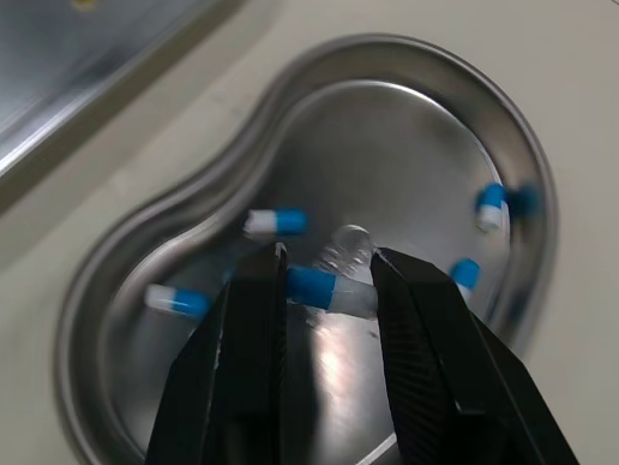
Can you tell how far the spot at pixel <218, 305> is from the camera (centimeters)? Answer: 7.3cm.
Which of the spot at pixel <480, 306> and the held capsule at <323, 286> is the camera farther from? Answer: The spot at pixel <480, 306> is deeper.
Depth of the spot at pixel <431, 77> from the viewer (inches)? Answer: I'd estimate 7.4in.
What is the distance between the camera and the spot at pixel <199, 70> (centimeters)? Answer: Close to 18.5cm.
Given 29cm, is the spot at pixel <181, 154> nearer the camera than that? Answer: yes
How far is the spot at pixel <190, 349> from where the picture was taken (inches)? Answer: It's 2.7in away.
